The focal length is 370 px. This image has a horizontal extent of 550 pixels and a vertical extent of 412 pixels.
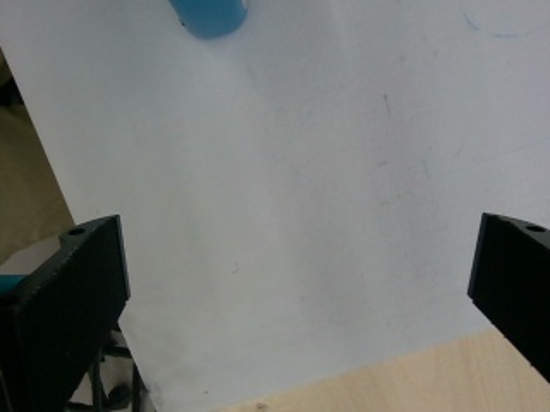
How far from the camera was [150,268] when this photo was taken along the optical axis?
273mm

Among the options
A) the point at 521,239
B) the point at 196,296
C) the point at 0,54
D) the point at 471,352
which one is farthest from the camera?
the point at 0,54

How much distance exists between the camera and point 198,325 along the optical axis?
0.280 metres

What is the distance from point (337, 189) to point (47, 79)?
217 mm

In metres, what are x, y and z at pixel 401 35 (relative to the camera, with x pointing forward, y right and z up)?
(0.251, 0.084, 0.114)

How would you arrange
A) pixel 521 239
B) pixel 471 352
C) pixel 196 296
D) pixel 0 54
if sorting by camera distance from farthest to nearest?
pixel 0 54 > pixel 471 352 > pixel 196 296 > pixel 521 239

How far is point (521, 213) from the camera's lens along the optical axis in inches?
10.66

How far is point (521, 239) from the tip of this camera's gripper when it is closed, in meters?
0.058

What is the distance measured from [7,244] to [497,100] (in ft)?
1.566

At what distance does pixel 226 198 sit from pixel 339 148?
8.7 cm

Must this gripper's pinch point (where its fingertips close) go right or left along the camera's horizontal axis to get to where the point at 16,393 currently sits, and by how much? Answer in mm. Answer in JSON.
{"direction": "left", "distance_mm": 45}

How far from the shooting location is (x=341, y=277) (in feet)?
0.905

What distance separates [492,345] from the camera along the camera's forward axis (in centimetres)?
30.2

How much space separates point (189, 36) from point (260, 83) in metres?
0.057

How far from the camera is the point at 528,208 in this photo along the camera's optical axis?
0.270m

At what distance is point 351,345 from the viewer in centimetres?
28.4

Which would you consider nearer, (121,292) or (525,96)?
(121,292)

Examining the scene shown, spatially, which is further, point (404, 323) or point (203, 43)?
point (404, 323)

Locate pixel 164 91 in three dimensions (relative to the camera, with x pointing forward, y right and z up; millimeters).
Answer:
(254, -77, 79)

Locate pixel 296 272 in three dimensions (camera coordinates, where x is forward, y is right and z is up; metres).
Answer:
(0.275, 0.015, -0.048)

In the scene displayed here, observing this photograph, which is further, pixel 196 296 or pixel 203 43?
pixel 196 296

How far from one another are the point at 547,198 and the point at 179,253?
264 millimetres

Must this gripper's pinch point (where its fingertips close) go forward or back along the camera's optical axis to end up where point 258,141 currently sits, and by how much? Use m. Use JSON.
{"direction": "forward", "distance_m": 0.147}

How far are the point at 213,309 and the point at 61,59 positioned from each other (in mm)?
208

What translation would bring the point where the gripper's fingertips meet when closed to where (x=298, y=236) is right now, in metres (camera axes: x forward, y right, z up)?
(0.158, 0.013, -0.015)

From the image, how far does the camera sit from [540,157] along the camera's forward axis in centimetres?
26.5

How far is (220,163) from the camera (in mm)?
262
